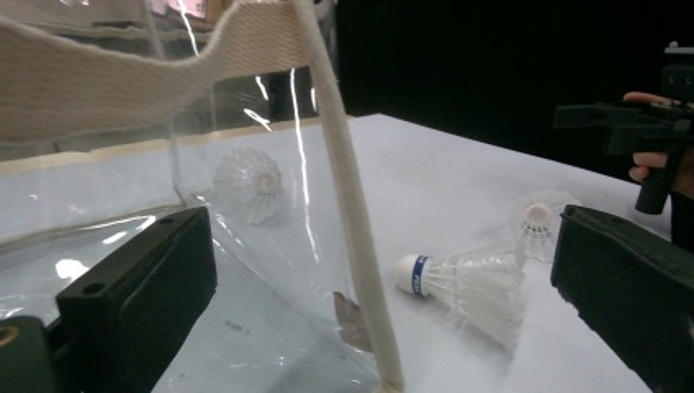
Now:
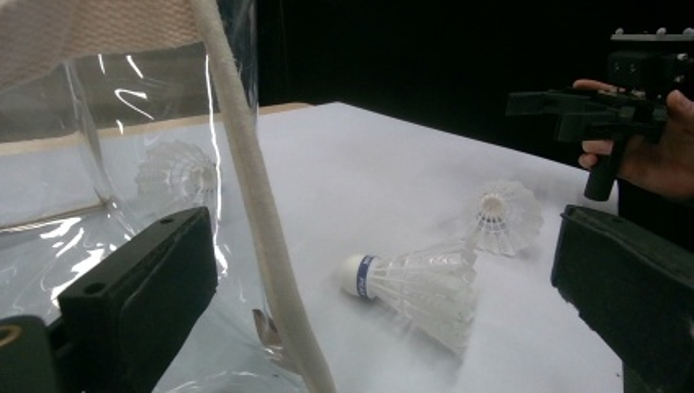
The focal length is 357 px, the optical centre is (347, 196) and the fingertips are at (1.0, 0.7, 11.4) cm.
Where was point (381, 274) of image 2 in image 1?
[435, 272]
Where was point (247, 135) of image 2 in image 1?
[345, 141]
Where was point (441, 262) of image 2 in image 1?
[494, 262]
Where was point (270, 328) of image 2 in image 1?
[352, 307]
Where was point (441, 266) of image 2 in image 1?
[494, 265]
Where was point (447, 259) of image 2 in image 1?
[500, 259]
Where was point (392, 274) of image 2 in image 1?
[446, 272]
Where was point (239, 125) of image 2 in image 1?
[338, 133]
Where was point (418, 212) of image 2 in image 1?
[464, 219]
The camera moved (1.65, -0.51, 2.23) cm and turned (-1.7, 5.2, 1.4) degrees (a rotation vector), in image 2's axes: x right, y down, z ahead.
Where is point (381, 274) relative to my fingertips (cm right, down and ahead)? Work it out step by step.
Match in image 1: (435, 272)
Lens distortion: small
Corrected for the turn = (435, 272) rotated by (1.7, -5.2, -1.4) degrees = (403, 258)
Disparity in x = 403 − 381 = 22 px
Pixels from centre = 403 − 347 = 56 px
Depth = (focal length × move right − pixels from centre × move ahead) / disparity = (357 × 1.65 − 56 × 2.23) / 22 = (589.05 − 124.88) / 22 = 464.17 / 22 = 21.1 cm
Right of the camera = (x − centre x) × depth / focal length = (381 − 347) × 21.1 / 357 = 2.0 cm
Down from the camera = (y − centre y) × depth / focal length = (274 − 196) × 21.1 / 357 = 4.6 cm
From the fingertips = (right, down, depth) − fingertips = (2.0, 4.6, 21.1) − (1.0, 0.7, 11.4) = (1.0, 3.9, 9.7) cm
Is that point where the fingertips would close? no
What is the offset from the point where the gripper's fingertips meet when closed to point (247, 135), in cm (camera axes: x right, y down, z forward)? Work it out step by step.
Match in image 1: (345, 141)
Lens distortion: small
Corrected for the turn = (345, 141) rotated by (1.7, -5.2, -1.4) degrees = (311, 130)
Disparity in x = 311 − 247 = 64 px
Pixels from centre = 311 − 347 = -36 px
Depth = (focal length × move right − pixels from centre × move ahead) / disparity = (357 × 1.65 − (-36) × 2.23) / 64 = (589.05 − (-80.28)) / 64 = 669.33 / 64 = 10.5 cm
Right of the camera = (x − centre x) × depth / focal length = (247 − 347) × 10.5 / 357 = -2.9 cm
Down from the camera = (y − centre y) × depth / focal length = (135 − 196) × 10.5 / 357 = -1.8 cm
From the fingertips = (right, down, depth) − fingertips = (-2.9, -1.8, 10.5) − (1.0, 0.7, 11.4) = (-3.9, -2.5, -0.9) cm
Is that point where the fingertips would close? no
